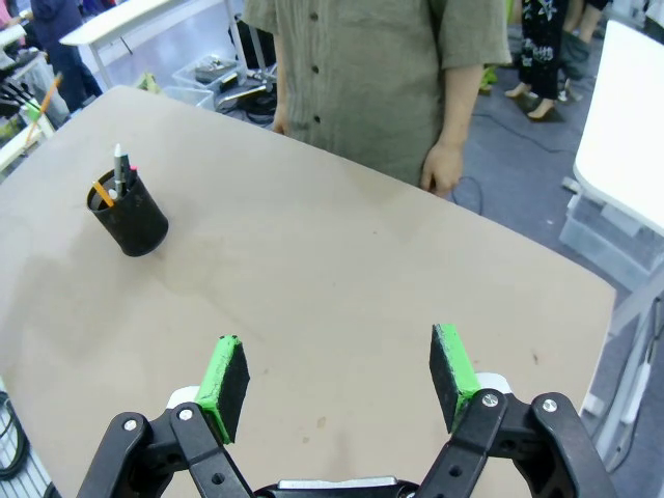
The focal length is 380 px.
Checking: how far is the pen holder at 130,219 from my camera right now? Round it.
43 cm
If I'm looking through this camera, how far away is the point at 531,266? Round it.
40 cm
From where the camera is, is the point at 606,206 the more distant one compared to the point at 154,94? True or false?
True
